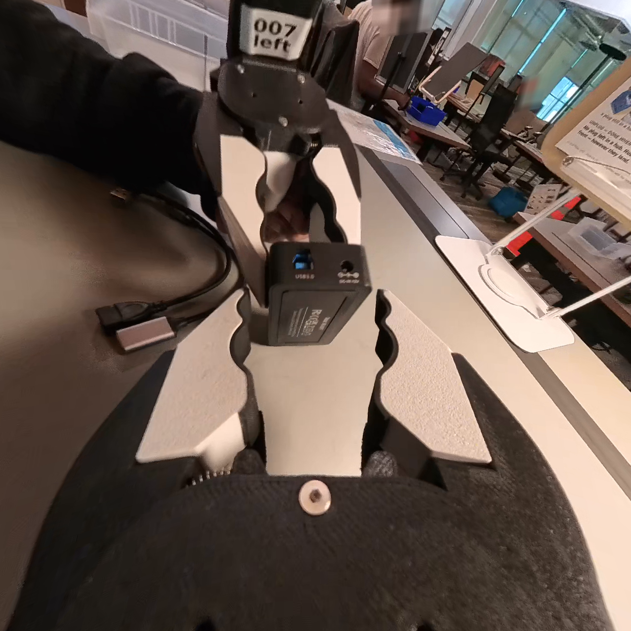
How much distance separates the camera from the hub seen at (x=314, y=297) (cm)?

13.0 cm

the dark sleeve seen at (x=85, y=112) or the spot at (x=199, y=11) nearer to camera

The dark sleeve seen at (x=85, y=112)

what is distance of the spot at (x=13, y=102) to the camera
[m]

0.218 m

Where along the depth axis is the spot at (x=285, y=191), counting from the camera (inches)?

7.9 in

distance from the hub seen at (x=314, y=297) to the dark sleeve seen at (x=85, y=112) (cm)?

27.3 cm

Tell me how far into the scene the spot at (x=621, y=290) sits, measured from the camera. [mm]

1132 mm

